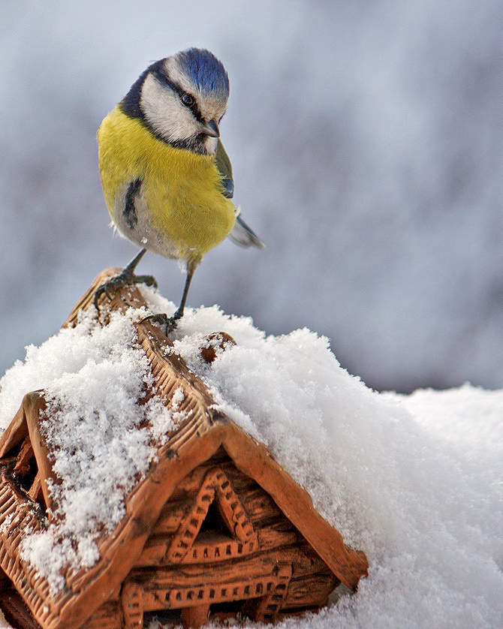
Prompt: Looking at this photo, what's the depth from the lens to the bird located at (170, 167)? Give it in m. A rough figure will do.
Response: Approx. 0.23 meters

